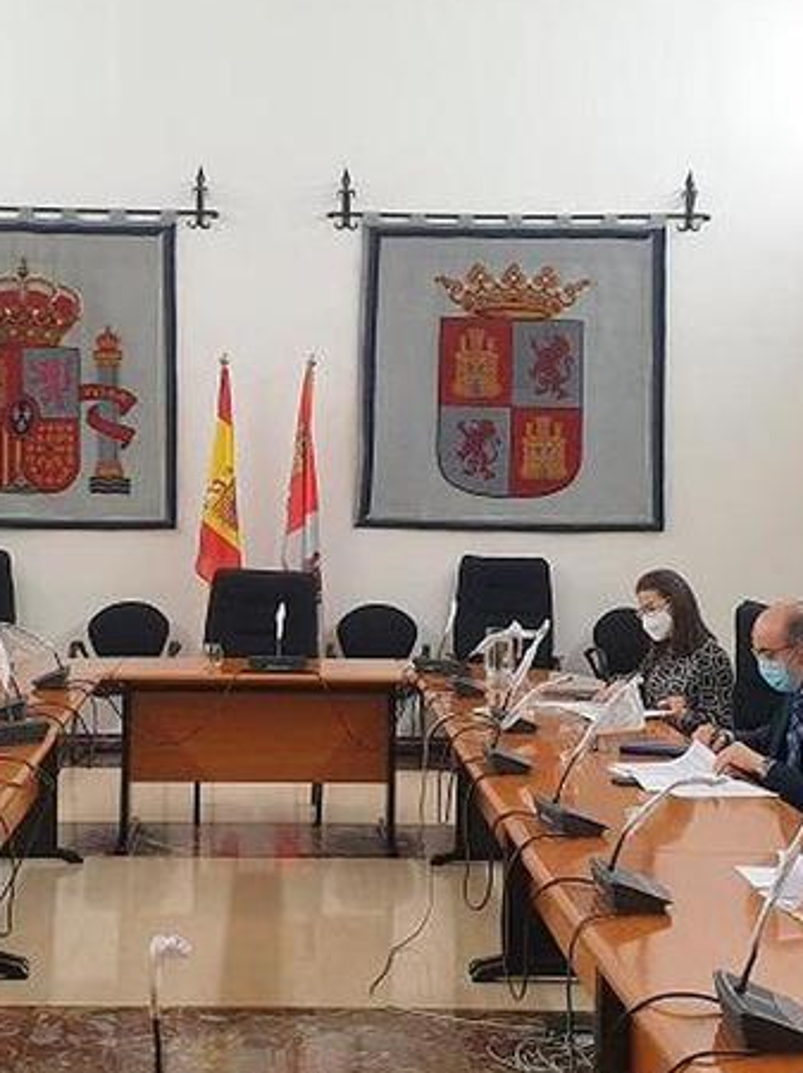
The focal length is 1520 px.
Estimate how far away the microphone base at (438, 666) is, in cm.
575.0
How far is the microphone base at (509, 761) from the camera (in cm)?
396.1
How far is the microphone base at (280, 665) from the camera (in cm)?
575.6
